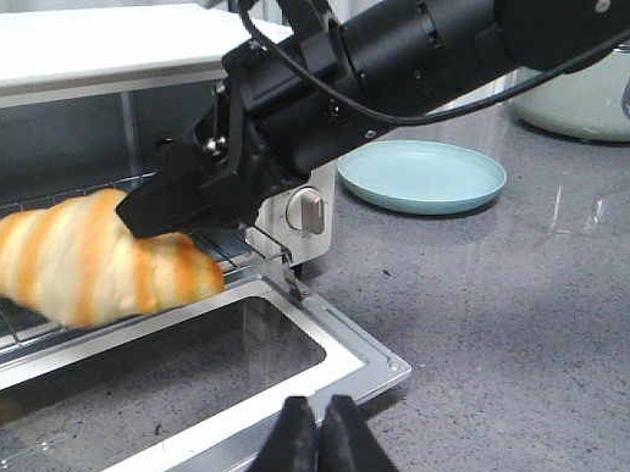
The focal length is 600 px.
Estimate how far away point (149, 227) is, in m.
0.304
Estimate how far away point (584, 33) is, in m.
0.240
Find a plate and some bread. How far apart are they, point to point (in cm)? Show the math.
Plate: pixel (420, 177), depth ≈ 73.2 cm
Bread: pixel (67, 261), depth ≈ 31.6 cm
Offset in the image plane ≈ 27.6 cm
Depth offset = 73.2 - 31.6 = 41.6 cm
Distance = √(offset in the image plane² + depth offset²) = √(27.6² + 41.6²) = 49.9 cm
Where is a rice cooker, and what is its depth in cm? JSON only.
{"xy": [629, 96], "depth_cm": 79.9}
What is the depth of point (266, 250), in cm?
47.1
